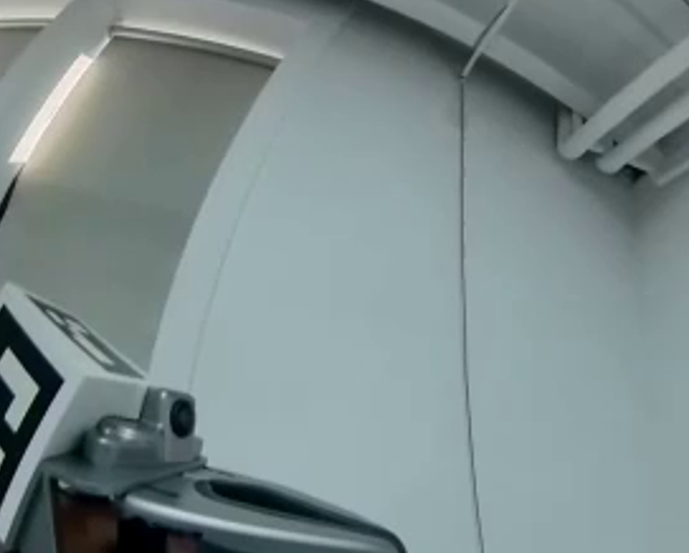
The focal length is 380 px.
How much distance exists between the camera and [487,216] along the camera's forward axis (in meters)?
1.265

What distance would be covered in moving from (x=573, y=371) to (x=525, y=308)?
0.270 meters

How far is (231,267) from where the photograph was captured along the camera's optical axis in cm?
103.8

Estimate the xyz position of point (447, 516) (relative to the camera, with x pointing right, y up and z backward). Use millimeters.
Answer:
(217, -585, -807)

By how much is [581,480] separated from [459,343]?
58.9cm

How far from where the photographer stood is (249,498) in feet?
0.567

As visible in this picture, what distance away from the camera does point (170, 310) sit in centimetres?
96.6

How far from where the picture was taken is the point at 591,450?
93.9cm

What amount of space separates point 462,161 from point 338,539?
1.395m

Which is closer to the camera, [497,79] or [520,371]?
[520,371]

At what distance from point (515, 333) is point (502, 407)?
0.800ft

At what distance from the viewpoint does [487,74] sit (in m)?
1.640

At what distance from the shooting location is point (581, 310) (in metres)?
1.178

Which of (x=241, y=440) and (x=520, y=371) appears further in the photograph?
(x=520, y=371)

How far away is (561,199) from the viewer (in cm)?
140.3

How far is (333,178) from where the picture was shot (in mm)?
1213

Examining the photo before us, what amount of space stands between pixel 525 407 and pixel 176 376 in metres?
0.911

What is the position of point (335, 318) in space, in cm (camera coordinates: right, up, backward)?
(-2.4, -10.3, -101.6)

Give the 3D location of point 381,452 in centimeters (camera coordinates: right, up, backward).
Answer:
(6.6, -41.3, -87.0)

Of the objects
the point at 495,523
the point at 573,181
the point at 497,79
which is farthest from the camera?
the point at 497,79

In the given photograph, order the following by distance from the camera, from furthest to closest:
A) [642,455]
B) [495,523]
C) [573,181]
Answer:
[573,181], [642,455], [495,523]

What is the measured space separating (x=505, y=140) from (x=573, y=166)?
35.7 centimetres

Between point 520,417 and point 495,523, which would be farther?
point 520,417
